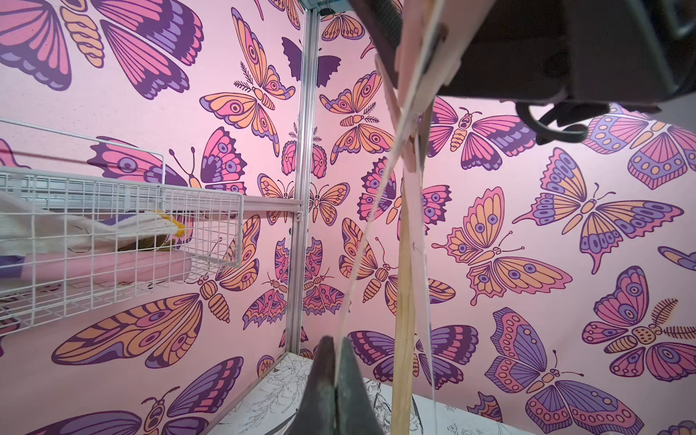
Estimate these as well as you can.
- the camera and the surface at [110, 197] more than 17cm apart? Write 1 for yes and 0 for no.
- 1
